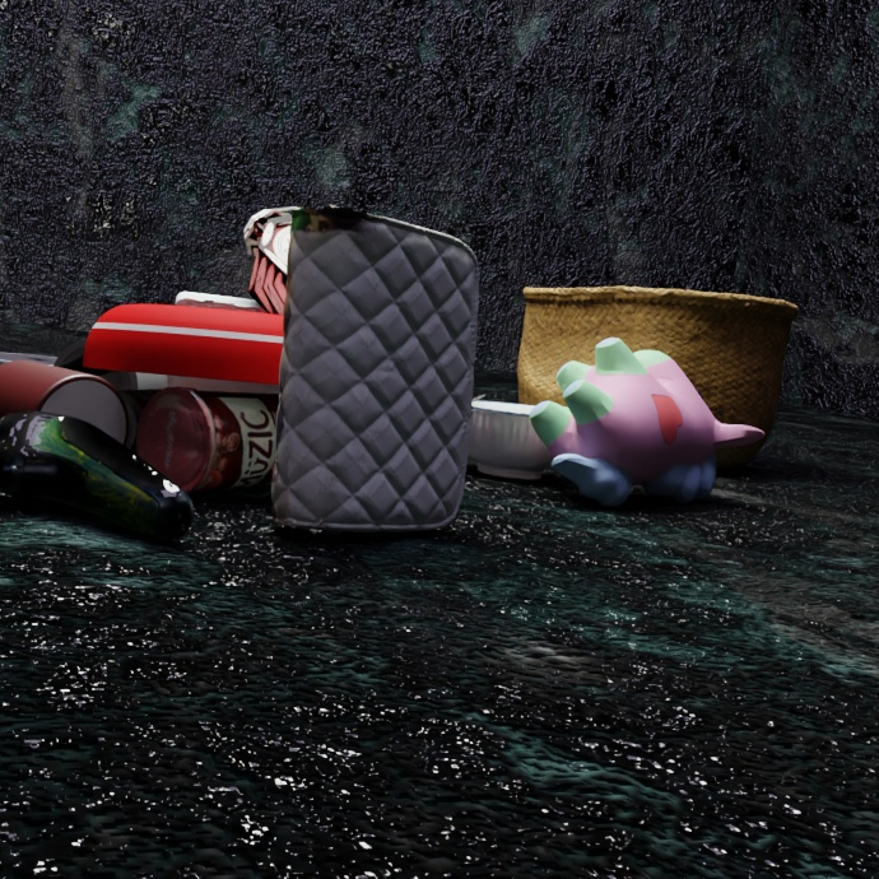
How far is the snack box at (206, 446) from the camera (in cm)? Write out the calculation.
Edges: (137, 439), (276, 439)
Actual size ≈ 9.6 cm
Size in the image = 276 - 137 = 139 px
Focal length ≈ 1170 px
Distance = focal length · actual size / size in the image = 1170 · 9.6 / 139 = 80.8 cm
